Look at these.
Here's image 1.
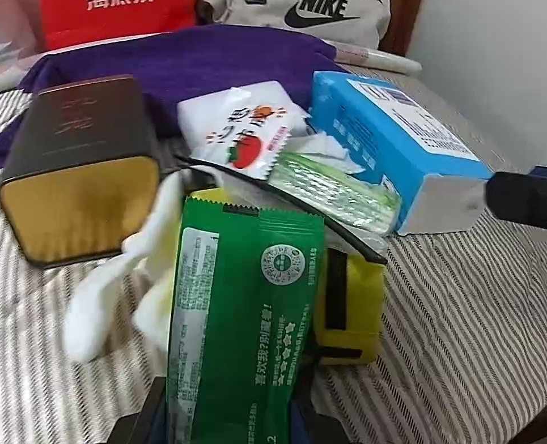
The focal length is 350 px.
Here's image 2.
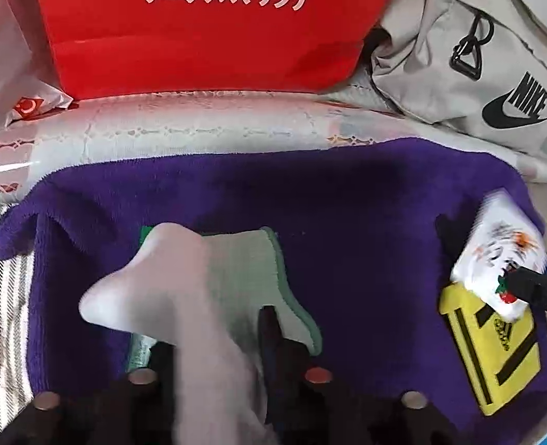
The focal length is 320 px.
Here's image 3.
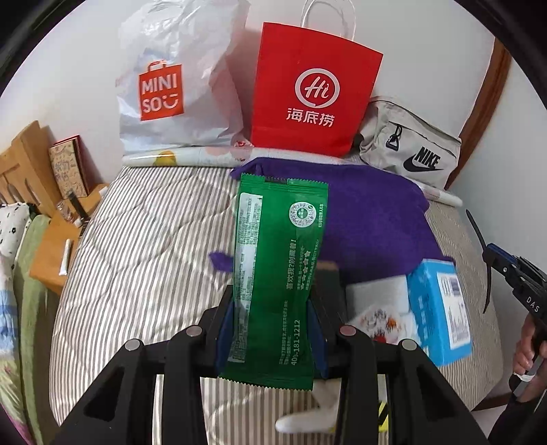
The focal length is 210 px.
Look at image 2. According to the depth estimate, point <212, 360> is 3.7 in from the camera.
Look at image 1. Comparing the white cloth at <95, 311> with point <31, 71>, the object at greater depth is point <31, 71>.
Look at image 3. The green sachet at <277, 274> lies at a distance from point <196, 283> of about 6.8 in.
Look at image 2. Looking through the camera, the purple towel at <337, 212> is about 7.4 in away.
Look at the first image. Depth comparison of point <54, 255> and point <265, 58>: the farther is point <265, 58>.
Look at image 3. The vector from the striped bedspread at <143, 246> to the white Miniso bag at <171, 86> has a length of 10.0 in.
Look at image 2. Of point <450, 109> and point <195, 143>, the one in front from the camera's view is point <195, 143>.
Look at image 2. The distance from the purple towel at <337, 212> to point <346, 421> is 5.4 in.
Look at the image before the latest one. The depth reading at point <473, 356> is 6.4 in.
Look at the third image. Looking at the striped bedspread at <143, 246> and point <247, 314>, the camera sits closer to point <247, 314>.
